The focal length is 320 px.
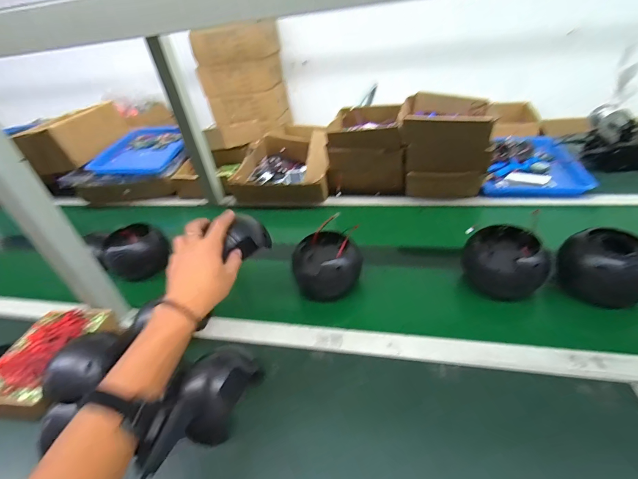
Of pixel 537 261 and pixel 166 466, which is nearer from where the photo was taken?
pixel 166 466

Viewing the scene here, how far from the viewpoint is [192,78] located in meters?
2.071

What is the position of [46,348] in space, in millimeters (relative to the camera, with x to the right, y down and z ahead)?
(-414, 166, 493)

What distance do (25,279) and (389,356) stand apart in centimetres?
163.7

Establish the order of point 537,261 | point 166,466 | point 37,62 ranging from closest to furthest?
point 166,466 → point 537,261 → point 37,62

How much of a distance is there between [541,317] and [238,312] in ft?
2.775

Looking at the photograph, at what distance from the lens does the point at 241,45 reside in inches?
76.67

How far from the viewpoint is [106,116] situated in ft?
3.875

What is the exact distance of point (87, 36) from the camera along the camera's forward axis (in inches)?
30.83

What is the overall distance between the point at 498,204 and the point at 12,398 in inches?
39.36

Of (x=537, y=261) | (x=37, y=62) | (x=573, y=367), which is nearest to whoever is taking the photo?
(x=573, y=367)

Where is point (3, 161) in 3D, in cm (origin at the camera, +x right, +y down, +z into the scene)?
(-42.3, -10.5, 43.5)

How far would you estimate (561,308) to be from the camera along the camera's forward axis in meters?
0.555

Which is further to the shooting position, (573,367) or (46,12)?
(46,12)

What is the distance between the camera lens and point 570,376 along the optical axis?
0.445m

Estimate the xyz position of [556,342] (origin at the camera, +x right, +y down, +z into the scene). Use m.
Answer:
(0.420, 0.182, 0.575)

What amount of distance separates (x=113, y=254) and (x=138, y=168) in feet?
1.515

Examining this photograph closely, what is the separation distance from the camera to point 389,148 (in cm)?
80.7

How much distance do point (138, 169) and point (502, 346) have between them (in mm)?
1071

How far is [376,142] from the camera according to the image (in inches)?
31.92

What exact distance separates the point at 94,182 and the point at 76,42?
1.266 ft

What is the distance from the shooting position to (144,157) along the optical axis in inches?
43.14

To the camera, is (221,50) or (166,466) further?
(221,50)
